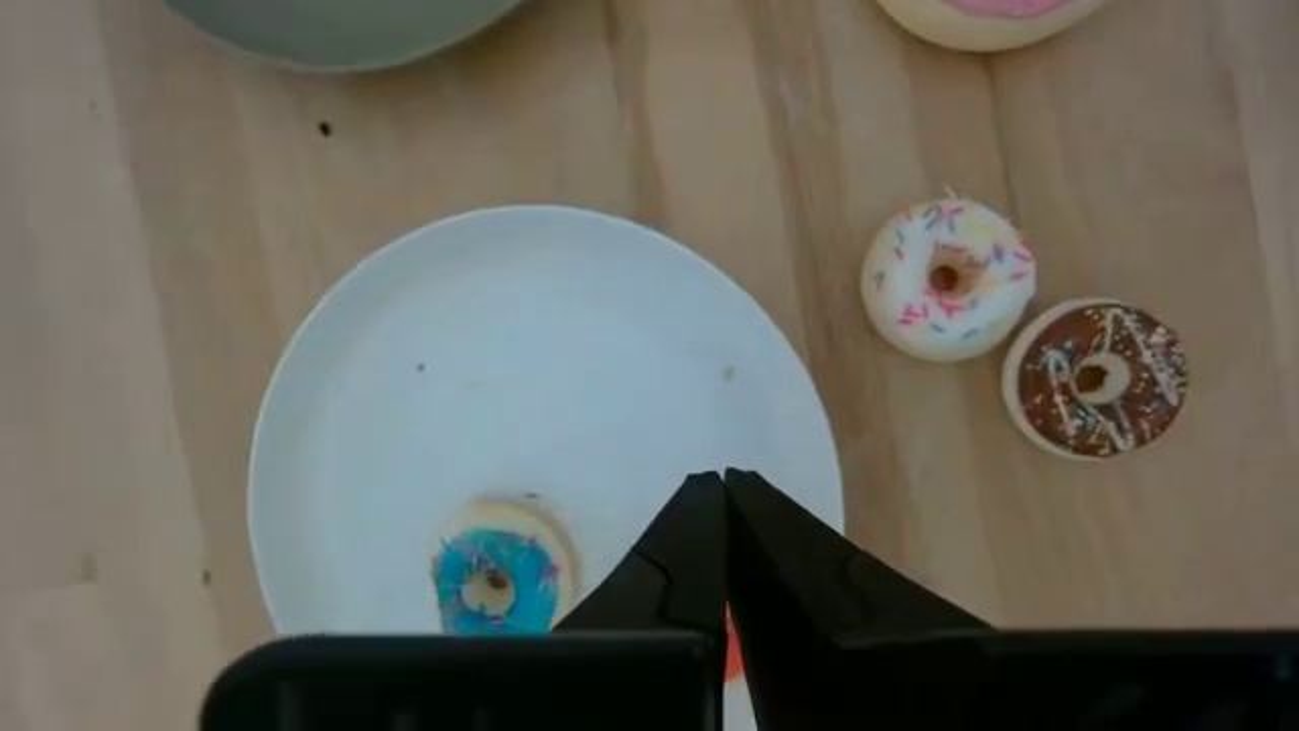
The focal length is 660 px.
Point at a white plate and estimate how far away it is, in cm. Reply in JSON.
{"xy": [534, 354], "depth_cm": 22.0}
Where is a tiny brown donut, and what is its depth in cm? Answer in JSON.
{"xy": [1092, 372], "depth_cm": 19.7}
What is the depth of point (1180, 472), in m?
0.208
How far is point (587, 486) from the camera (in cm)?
22.1
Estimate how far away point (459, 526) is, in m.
0.216
